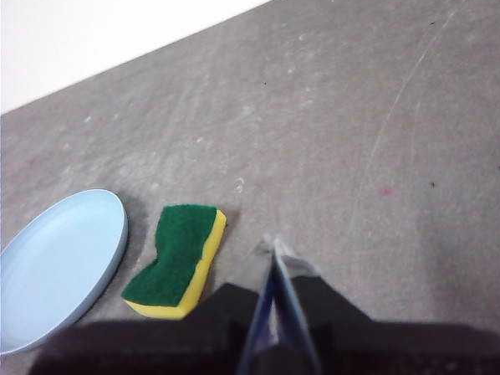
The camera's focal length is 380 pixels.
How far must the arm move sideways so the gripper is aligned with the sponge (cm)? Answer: With respect to the gripper tips, the lateral displacement of the sponge is 8.9 centimeters to the left.
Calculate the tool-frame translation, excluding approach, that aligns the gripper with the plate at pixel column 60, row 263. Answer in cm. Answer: To center the plate at pixel column 60, row 263 on the tool axis, the gripper moves 24.9 centimeters to the left and 18.4 centimeters down.
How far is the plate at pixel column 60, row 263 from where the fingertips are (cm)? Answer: Distance from the fingertips to the plate: 40.5 centimeters.
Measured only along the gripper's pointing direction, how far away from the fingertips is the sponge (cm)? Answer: The sponge lies ahead of the gripper tips, along the gripper axis, by 14.1 centimeters.
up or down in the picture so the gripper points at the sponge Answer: Per the wrist feed, pointing the jaws at the sponge needs a move down.
